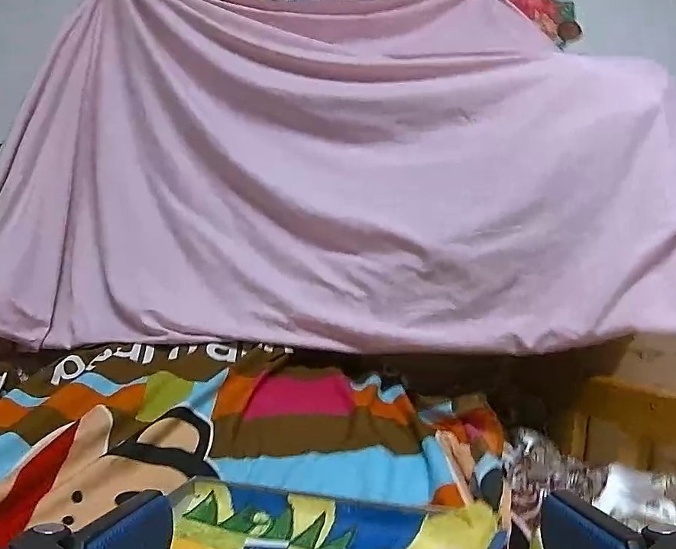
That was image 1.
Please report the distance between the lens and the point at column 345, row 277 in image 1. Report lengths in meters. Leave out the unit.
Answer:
0.853
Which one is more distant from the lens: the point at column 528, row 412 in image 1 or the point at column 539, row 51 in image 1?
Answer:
point at column 539, row 51 in image 1
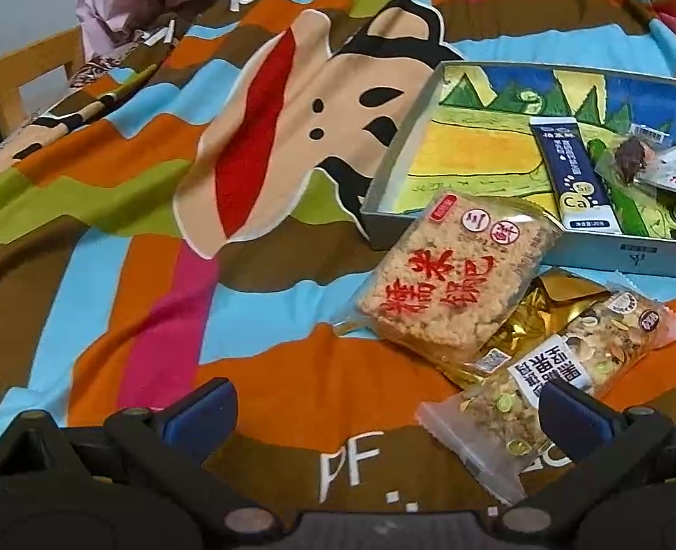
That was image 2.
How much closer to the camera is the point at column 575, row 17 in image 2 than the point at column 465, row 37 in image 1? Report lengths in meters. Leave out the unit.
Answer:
0.775
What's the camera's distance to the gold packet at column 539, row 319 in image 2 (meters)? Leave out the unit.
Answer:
0.229
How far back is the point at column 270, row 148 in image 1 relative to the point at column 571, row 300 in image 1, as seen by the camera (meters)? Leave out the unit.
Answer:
0.216
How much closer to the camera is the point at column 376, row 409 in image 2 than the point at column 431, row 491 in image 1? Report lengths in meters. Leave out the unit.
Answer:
0.405
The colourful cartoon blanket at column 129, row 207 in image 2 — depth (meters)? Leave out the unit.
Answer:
0.331
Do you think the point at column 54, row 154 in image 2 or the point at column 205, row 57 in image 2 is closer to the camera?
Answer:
point at column 54, row 154 in image 2
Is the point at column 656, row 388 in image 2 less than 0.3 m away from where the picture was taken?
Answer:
Yep.
